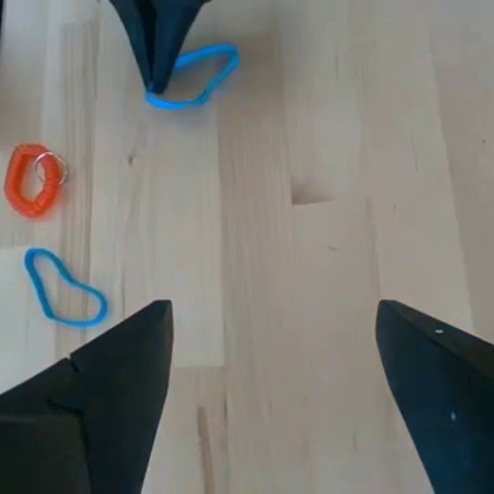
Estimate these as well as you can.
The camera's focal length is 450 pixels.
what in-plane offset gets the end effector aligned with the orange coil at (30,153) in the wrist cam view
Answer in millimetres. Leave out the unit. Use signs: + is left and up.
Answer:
[165, 3]
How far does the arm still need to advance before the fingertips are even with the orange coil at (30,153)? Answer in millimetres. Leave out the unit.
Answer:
235
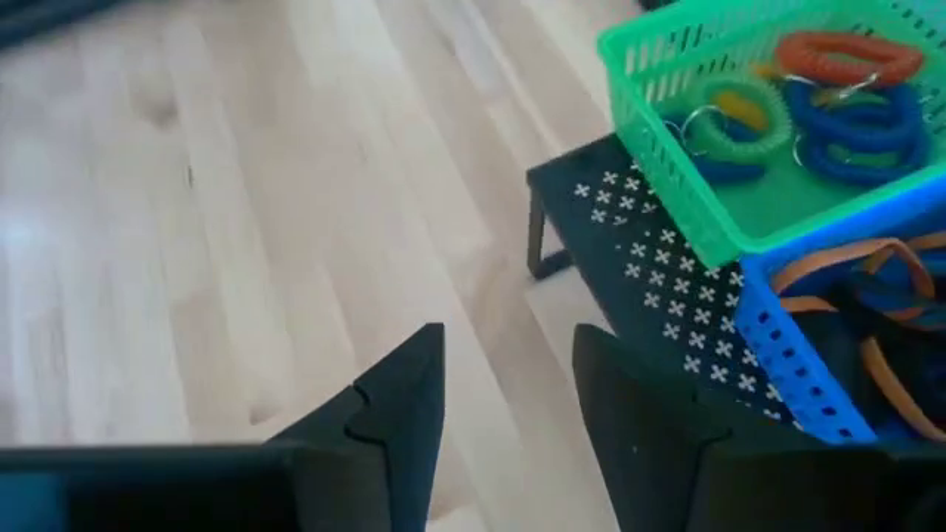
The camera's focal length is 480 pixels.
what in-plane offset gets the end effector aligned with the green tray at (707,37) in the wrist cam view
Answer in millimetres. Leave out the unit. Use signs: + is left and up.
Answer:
[-104, 77]
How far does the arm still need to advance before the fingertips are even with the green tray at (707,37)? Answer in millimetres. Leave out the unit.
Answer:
159
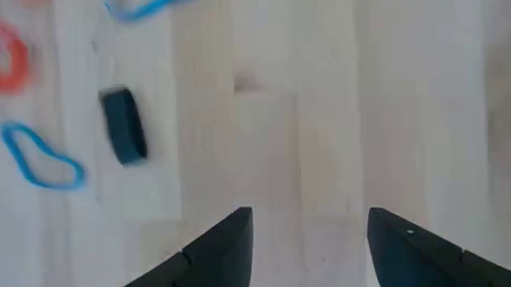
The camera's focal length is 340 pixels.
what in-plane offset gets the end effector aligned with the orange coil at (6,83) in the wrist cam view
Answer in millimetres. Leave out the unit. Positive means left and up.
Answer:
[232, 20]
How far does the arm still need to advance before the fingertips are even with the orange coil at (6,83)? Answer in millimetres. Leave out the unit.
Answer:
182
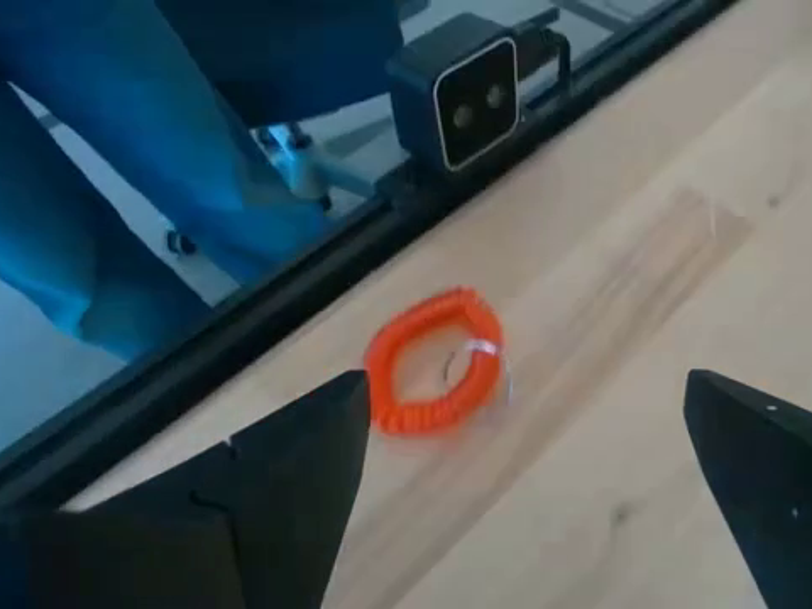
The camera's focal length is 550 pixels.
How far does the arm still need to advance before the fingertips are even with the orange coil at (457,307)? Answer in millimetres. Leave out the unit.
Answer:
87
